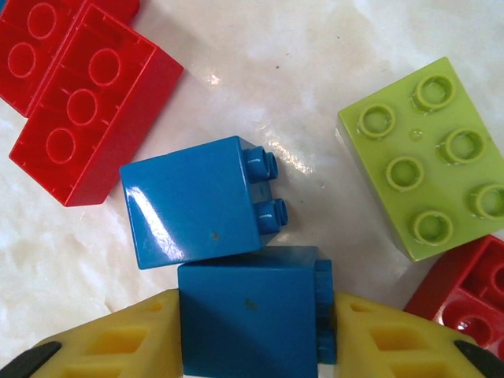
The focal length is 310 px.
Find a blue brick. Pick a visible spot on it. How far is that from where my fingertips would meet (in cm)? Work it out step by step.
Where the fingertips would meet: at (254, 309), depth: about 9.3 cm
Blue brick: at (200, 201), depth: about 8.6 cm
Ahead = object depth - fingertip depth = 8.6 - 9.3 = -0.7 cm
Right of the fingertips: about -1.5 cm
Down from the fingertips: about -3.3 cm
Distance = sqrt(ahead^2 + right^2 + down^2) = sqrt((-0.7)^2 + (-1.5)^2 + (-3.3)^2) = 3.7 cm
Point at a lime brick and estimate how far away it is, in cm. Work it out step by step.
Pixel: (426, 149)
Edges: (396, 82), (467, 241)
Size in the image = sqrt((467 - 396)^2 + (241 - 82)^2) = 174 px
True size: about 4.7 cm
Distance from the camera = focal length * true size / size in the image = 310 * 4.7 / 174 = 8.4 cm
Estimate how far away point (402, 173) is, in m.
0.085
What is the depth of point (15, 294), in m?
0.142
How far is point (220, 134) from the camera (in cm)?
11.8
